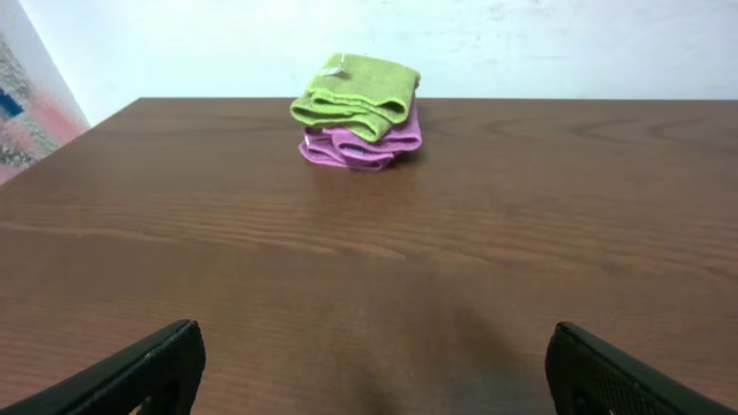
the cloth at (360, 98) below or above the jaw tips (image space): above
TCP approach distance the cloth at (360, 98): 338 millimeters
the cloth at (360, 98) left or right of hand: left
